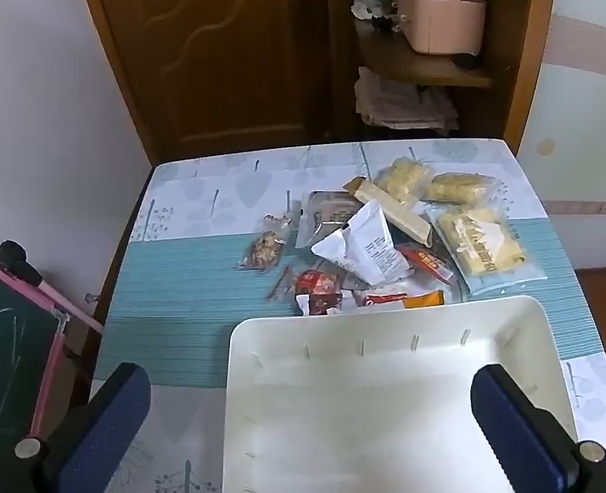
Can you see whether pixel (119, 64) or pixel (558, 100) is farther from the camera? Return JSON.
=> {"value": "pixel (119, 64)"}
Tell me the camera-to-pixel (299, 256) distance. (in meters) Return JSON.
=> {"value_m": 0.519}
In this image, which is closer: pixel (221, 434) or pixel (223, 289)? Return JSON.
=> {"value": "pixel (221, 434)"}
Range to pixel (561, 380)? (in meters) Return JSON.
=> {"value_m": 0.284}
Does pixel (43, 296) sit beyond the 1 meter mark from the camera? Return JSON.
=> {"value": false}
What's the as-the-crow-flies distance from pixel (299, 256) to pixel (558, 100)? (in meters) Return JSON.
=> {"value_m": 0.694}
